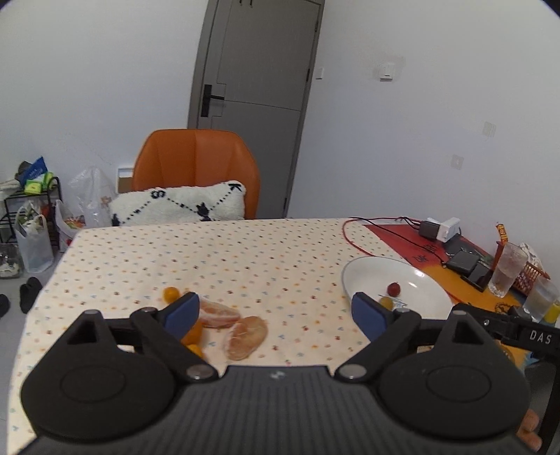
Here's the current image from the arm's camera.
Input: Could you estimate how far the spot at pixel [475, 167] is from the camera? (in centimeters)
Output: About 75.0 centimeters
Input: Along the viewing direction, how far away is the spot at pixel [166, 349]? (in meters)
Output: About 0.068 meters
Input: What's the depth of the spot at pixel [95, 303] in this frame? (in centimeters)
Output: About 29.3 centimeters
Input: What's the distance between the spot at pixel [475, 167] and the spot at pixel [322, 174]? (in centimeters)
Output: About 110.1 centimeters
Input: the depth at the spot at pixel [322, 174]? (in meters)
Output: About 1.747 meters
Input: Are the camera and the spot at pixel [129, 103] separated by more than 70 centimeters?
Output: Yes
